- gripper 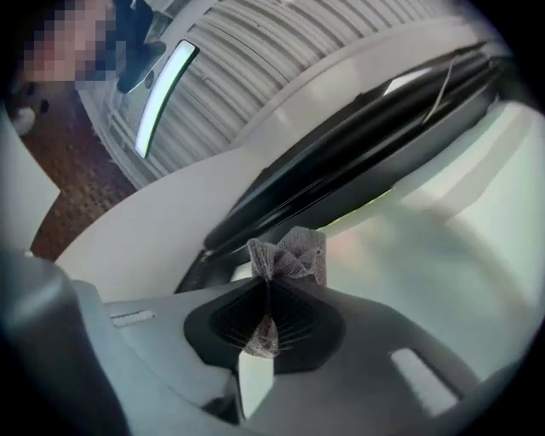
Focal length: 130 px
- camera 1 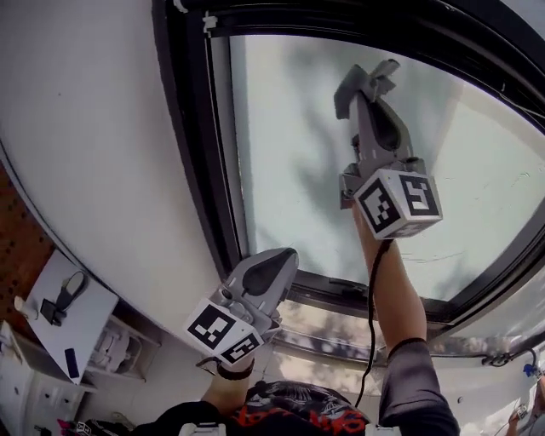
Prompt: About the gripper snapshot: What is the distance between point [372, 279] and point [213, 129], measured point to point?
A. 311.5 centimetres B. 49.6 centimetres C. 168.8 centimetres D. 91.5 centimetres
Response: C. 168.8 centimetres

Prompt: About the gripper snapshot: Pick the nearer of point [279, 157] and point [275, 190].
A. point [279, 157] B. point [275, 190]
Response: B. point [275, 190]

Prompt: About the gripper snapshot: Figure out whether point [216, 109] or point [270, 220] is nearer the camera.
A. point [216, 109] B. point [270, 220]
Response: B. point [270, 220]

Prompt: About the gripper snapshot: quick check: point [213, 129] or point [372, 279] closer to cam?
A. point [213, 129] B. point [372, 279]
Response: B. point [372, 279]

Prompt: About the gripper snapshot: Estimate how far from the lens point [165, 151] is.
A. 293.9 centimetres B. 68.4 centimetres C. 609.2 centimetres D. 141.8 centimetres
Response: D. 141.8 centimetres

